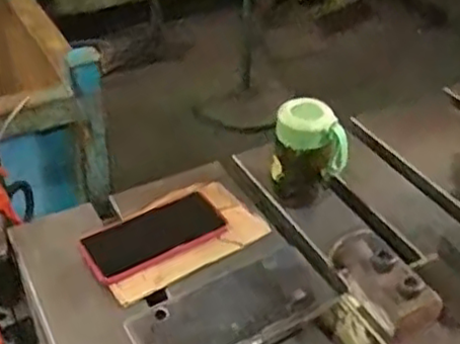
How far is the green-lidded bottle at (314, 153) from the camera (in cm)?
81.8
